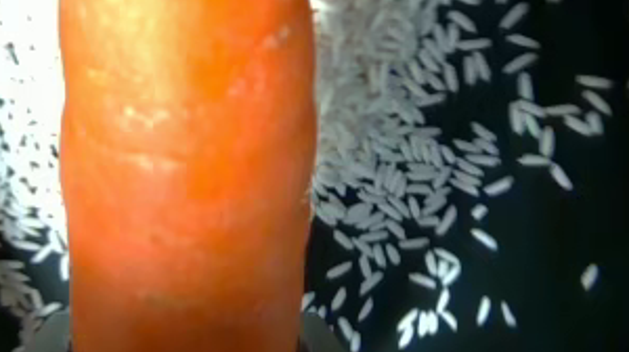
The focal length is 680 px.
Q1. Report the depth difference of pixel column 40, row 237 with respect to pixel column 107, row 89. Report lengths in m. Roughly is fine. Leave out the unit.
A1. 0.10

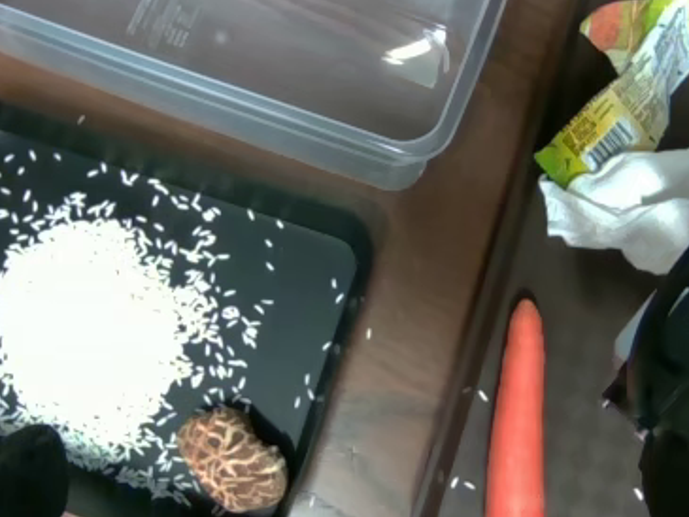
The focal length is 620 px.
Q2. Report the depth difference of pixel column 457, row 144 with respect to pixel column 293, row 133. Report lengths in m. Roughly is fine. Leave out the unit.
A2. 0.06

